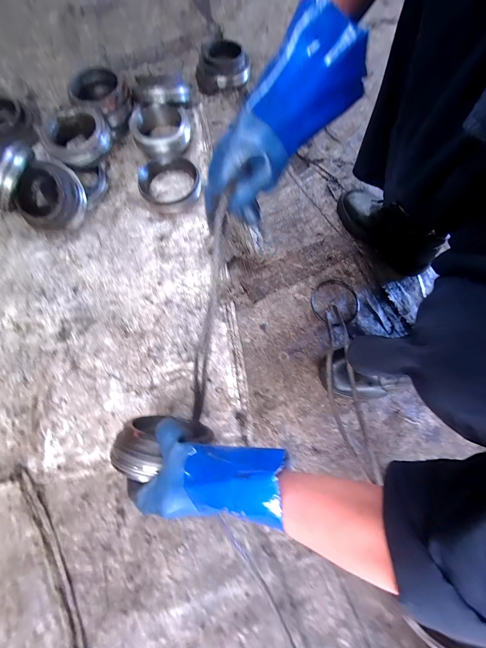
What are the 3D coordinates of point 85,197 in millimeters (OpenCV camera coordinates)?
(-386, -309, 595)

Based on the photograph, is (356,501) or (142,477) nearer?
(356,501)

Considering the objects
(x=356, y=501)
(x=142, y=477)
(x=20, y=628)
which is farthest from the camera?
(x=20, y=628)

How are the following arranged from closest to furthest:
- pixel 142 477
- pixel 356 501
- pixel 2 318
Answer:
pixel 356 501
pixel 142 477
pixel 2 318

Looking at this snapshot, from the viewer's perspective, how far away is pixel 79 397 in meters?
0.488

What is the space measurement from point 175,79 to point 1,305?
2.650 feet

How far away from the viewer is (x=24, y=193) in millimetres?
566

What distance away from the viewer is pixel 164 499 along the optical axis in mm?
286

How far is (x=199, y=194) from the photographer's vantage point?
617mm

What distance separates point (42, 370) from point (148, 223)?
0.406 metres

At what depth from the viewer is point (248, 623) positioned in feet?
1.292

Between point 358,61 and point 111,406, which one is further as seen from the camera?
point 111,406

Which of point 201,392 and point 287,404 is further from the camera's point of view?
point 287,404

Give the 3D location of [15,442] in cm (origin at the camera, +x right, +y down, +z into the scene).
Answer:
(-43.3, 22.5, 46.1)

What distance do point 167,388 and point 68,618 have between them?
1.244 feet

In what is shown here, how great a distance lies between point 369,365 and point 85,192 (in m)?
0.731

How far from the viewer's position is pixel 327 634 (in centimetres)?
39.5

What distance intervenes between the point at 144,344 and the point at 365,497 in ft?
1.506

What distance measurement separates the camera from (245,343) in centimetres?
53.0

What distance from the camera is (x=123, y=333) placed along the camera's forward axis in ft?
1.746

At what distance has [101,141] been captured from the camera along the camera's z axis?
22.73 inches

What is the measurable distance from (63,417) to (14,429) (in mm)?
94

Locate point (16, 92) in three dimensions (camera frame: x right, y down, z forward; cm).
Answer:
(-75.9, -77.6, 81.3)
